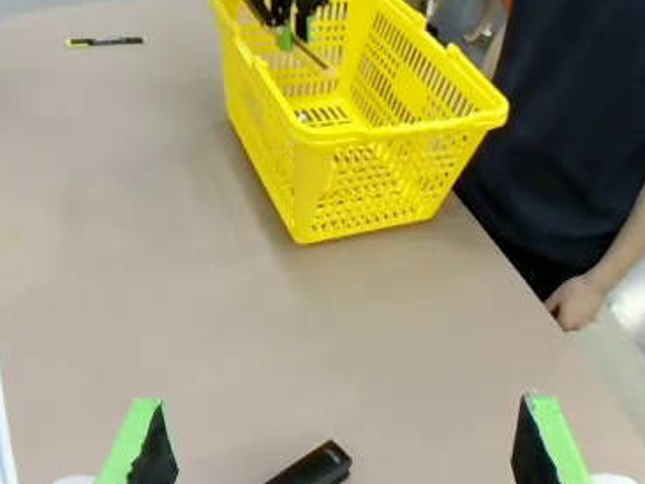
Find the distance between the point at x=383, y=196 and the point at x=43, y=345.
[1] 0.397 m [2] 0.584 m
1

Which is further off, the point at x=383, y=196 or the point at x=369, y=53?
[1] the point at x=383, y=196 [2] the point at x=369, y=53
2

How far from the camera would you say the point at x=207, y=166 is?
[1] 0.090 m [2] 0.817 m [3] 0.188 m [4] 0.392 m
2

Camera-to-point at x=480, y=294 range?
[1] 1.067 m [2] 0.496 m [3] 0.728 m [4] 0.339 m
3

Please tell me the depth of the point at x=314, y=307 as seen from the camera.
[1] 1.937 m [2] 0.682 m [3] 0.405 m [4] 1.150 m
2

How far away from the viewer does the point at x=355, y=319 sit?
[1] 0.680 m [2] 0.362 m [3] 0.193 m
1

